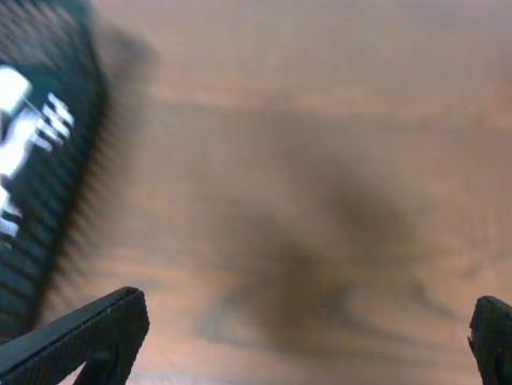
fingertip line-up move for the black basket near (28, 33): Left 9.8 in and up 2.8 in.
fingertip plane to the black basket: 10.4 in.
